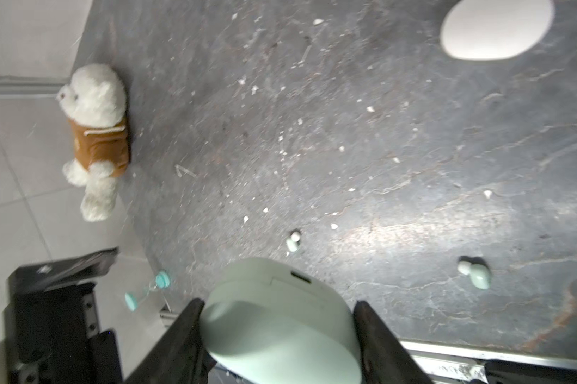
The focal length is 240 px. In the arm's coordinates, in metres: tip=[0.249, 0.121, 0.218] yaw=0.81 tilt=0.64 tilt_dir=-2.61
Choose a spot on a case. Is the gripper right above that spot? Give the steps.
Case: at (277, 330)
Going straight down, the gripper lands at: (277, 312)
Error right in the image ≈ 0.010 m
Error up in the image ≈ 0.010 m, after correcting for the viewing angle (in raw pixels, the point is below the landing spot)
Image right, in the arm's axes = (cos(yaw), sin(yaw)) = (cos(0.81), sin(0.81)) = (0.689, 0.724)
Image up, in the arm's axes = (-sin(yaw), cos(yaw)) = (-0.724, 0.689)
Move = error right · image right + error up · image up = 0.010 · (0.689, 0.724) + 0.010 · (-0.724, 0.689) = (0.000, 0.014) m
Target = tip + move = (0.249, 0.121) + (0.000, 0.014) = (0.249, 0.135) m
Length of the move = √(0.000² + 0.014²) = 0.014 m
Lined up (within 0.02 m)? 0.014 < 0.02, so yes
